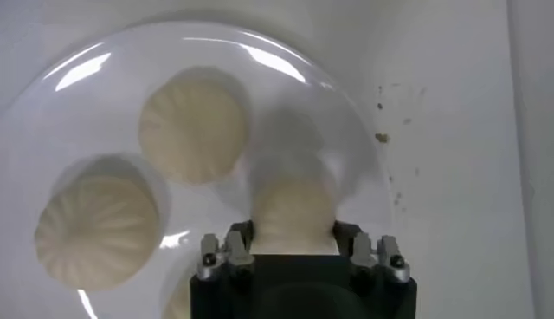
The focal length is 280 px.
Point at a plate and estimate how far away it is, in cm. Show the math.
Location: (70, 122)
Endpoints: (117, 33), (197, 249)
Size in pixels = sqrt((197 - 117)**2 + (249 - 33)**2) = 230 px
Real size ~ 18.5 cm
Distance = focal length * real size / size in pixels = 280 * 18.5 / 230 = 22.5 cm
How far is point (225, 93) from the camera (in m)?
0.230
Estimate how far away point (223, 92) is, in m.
0.229
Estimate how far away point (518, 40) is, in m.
0.280
